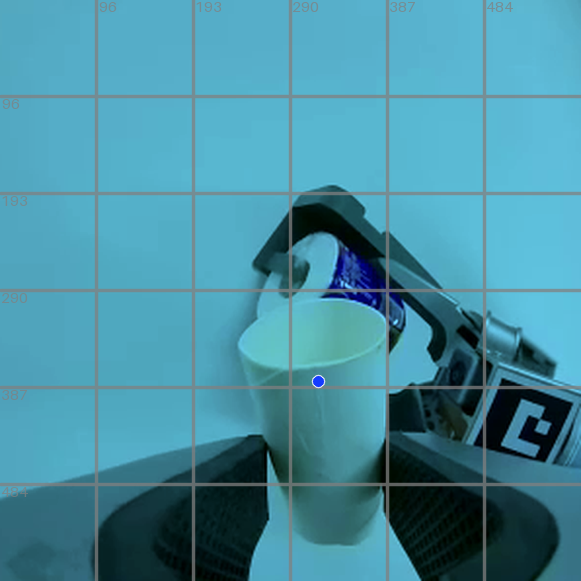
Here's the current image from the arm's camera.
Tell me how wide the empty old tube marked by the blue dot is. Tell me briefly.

I'd say 4.3 centimeters.

